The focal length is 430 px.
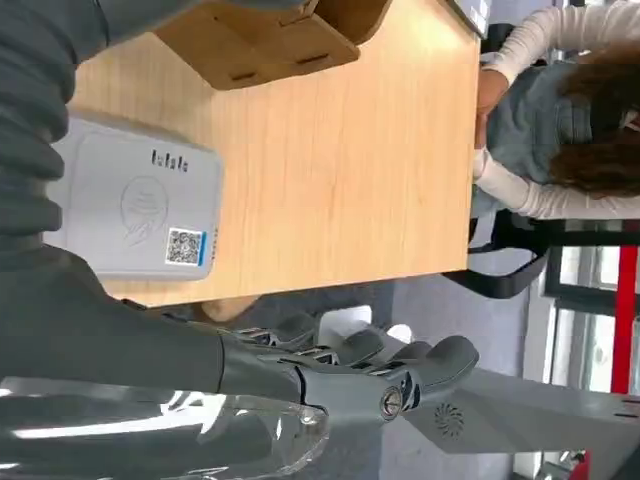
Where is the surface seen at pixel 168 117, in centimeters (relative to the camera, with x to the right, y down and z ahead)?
(-9.8, -8.0, 29.4)

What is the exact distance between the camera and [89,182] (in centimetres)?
23.6

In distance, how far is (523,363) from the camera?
2.964 m

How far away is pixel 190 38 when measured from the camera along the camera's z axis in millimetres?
269

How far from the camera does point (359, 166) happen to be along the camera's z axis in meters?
0.440

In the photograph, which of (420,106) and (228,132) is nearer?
(228,132)

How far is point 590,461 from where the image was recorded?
0.899 m

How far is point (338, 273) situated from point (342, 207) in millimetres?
65

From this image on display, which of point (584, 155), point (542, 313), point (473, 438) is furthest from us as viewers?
point (542, 313)

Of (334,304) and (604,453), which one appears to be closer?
(604,453)

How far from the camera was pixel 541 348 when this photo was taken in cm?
284.6

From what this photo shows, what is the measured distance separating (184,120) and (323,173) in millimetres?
139

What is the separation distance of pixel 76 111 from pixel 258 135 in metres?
0.131

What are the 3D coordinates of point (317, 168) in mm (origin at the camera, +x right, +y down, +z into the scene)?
(-1, -65, 396)

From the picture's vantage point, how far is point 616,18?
0.738 m

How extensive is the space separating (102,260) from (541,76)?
88.3 centimetres

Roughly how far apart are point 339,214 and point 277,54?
19.6 cm

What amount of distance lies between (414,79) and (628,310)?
3.687ft

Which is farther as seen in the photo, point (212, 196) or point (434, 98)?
point (434, 98)

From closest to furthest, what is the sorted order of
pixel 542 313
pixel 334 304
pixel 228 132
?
pixel 228 132, pixel 334 304, pixel 542 313

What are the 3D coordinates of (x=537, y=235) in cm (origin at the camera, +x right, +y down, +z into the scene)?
(57.3, -1.2, 108.8)

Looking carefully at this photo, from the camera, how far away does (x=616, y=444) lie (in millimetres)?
862

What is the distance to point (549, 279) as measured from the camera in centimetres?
298.2
